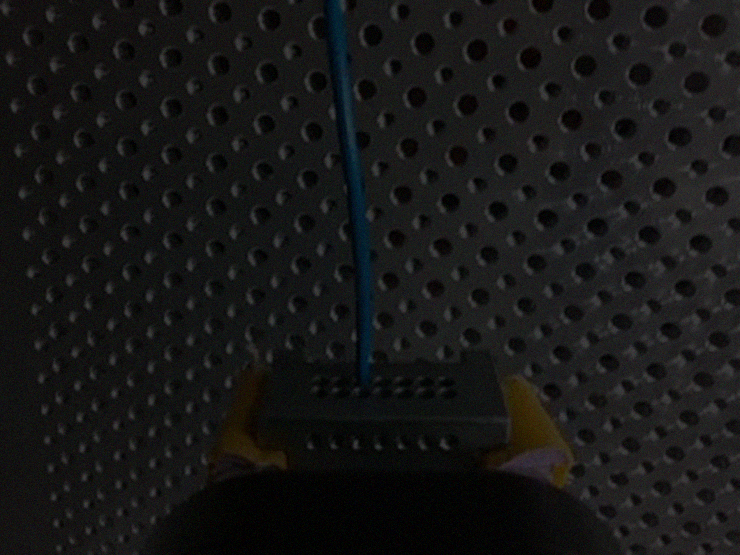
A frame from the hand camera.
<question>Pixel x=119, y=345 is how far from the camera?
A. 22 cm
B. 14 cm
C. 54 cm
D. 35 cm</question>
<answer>D. 35 cm</answer>
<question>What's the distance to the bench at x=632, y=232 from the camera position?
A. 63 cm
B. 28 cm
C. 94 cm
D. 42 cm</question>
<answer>B. 28 cm</answer>
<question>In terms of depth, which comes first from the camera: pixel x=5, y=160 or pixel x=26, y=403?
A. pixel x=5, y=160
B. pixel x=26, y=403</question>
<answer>A. pixel x=5, y=160</answer>
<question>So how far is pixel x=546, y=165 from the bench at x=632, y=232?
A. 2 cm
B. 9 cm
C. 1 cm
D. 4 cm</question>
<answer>D. 4 cm</answer>
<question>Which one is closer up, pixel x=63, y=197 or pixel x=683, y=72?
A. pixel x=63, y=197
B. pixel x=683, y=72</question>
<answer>B. pixel x=683, y=72</answer>
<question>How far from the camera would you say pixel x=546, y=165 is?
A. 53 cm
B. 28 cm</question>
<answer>B. 28 cm</answer>
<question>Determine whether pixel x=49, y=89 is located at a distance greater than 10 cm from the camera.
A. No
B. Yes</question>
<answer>B. Yes</answer>
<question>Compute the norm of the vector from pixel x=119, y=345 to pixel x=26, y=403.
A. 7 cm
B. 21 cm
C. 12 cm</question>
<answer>A. 7 cm</answer>
